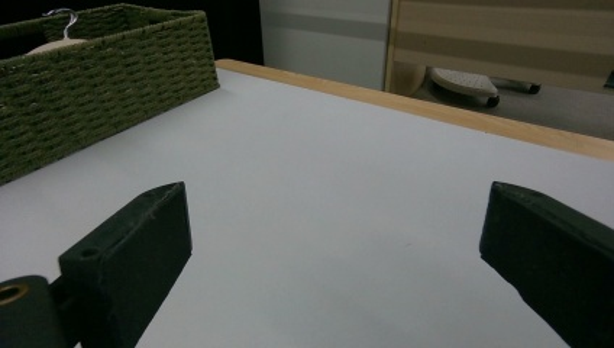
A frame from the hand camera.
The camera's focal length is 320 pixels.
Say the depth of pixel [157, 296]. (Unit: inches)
2.9in

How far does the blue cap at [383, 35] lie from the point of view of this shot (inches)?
not in this picture

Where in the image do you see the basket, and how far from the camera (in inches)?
[100, 80], 15.7in

